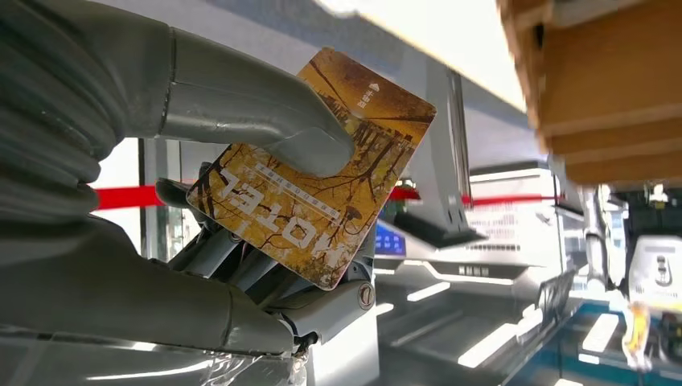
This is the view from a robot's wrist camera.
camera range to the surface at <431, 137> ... 153.6 centimetres.
